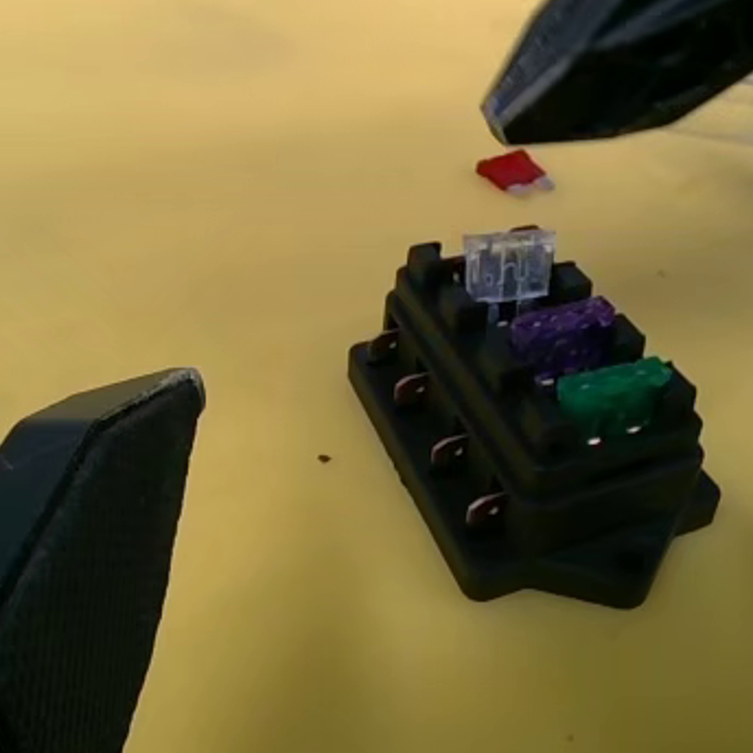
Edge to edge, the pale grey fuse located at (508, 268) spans 1.7 centimetres.
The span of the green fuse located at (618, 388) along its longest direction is 1.8 centimetres.
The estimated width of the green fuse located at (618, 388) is 1.1 centimetres.
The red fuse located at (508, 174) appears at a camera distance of 26.4 centimetres.
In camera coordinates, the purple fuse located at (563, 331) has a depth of 15.3 centimetres.
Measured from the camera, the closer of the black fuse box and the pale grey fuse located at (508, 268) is the black fuse box.
